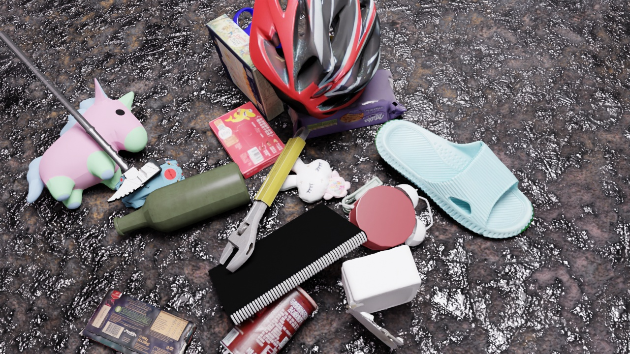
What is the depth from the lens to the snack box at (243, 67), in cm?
80.7
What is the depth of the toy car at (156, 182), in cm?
74.8
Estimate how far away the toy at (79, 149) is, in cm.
76.6
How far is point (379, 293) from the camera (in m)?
0.55
